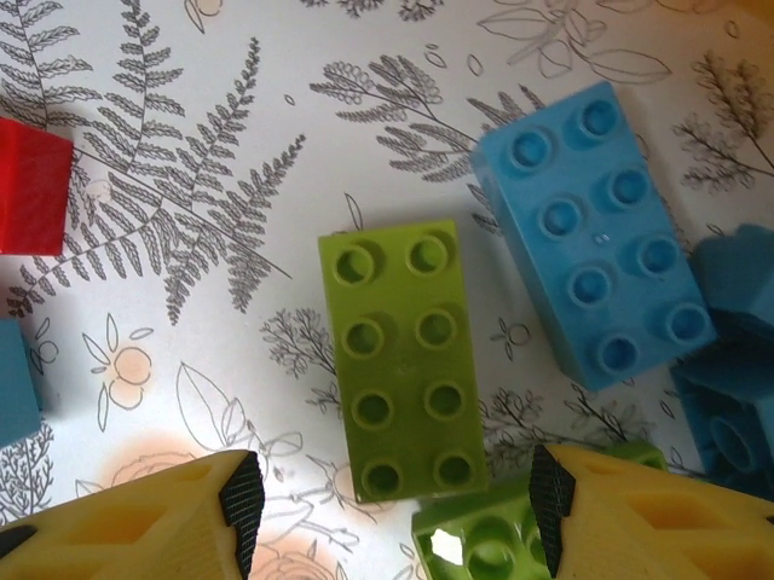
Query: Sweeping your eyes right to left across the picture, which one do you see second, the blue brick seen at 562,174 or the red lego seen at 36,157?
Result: the red lego
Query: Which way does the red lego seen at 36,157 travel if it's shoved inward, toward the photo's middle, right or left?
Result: right
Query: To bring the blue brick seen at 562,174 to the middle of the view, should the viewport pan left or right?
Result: right
